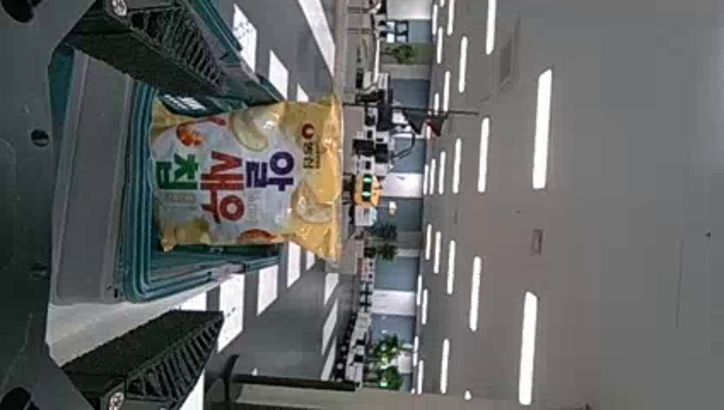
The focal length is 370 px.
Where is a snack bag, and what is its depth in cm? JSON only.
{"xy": [248, 175], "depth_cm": 40.1}
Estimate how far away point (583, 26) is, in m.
3.351
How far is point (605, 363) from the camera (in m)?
2.679
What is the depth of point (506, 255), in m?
4.995
